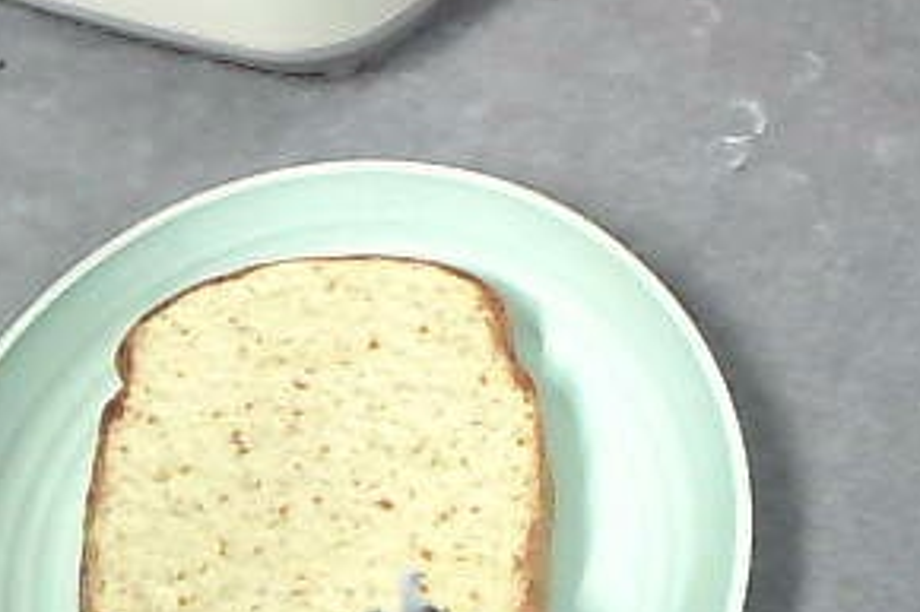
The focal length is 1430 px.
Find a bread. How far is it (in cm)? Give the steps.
Location: (322, 432)
Edge pixels: (83, 566), (547, 524)
Span in pixels = sqrt((547 - 83)**2 + (566 - 524)**2) = 466 px
Physical span ~ 10.9 cm
Depth = focal length * physical span / span in pixels = 1430 * 10.9 / 466 = 33.4 cm
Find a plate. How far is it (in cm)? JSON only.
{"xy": [639, 410], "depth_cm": 34.7}
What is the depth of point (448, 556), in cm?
32.2
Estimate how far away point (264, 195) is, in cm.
37.8
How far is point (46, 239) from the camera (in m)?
0.42
